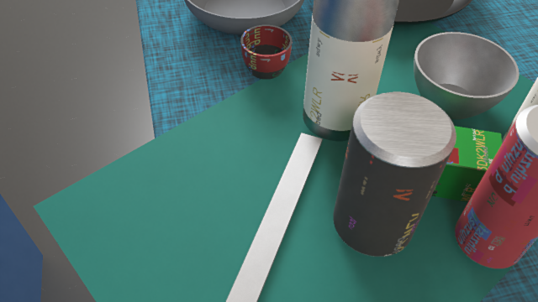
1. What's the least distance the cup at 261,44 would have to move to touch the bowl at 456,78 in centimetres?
around 12 centimeters
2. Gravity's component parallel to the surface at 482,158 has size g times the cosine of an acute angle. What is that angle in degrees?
around 90 degrees
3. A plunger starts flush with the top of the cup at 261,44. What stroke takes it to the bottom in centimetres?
around 3 centimeters
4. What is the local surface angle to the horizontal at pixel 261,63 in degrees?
around 86 degrees
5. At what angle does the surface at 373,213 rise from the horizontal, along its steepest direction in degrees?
around 90 degrees
